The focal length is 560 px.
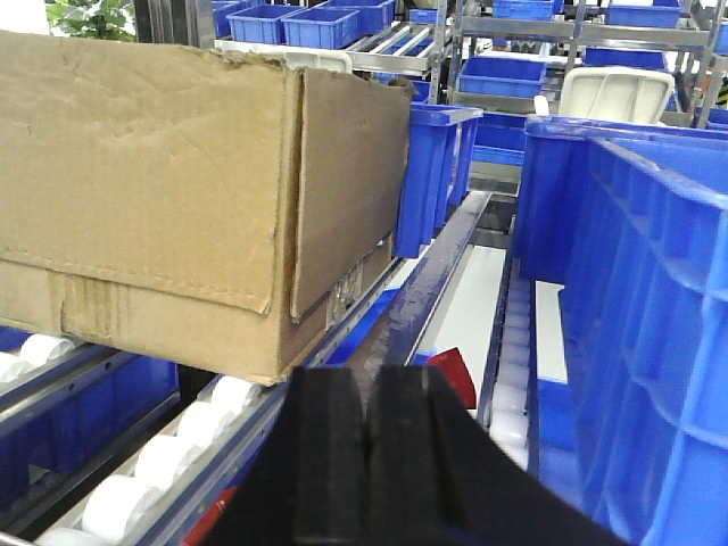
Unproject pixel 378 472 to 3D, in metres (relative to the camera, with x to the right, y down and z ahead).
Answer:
(0.002, 0.032, 0.082)

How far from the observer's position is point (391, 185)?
0.564 m

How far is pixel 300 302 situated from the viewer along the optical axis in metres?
0.358

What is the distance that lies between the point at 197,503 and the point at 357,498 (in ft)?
0.848

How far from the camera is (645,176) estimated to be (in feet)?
0.895

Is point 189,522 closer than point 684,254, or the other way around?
point 684,254

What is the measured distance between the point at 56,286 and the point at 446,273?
0.335 metres

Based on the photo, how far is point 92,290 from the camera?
36.8 cm

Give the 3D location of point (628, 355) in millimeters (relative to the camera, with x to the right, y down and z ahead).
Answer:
(117, 44, 251)

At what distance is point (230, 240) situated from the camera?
0.332 meters

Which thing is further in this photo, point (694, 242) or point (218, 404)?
point (218, 404)

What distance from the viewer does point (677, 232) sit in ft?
0.702

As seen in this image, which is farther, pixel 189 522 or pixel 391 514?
pixel 189 522

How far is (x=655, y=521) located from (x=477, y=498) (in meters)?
0.177

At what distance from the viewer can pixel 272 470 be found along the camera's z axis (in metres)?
0.082

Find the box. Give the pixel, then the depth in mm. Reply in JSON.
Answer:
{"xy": [170, 193], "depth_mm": 331}

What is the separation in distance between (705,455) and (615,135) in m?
0.448

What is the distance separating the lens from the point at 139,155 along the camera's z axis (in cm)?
32.8
